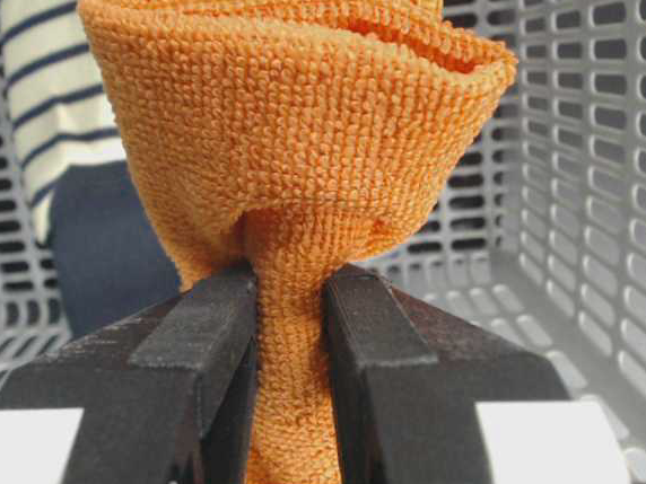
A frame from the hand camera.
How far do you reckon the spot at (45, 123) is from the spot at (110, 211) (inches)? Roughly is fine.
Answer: 2
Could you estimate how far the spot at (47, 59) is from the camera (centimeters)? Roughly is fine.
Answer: 33
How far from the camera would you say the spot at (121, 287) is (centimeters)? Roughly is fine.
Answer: 36
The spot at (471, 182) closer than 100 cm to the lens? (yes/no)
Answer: yes
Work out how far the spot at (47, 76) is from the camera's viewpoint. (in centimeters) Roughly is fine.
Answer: 33
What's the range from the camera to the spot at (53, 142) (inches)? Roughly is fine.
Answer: 13
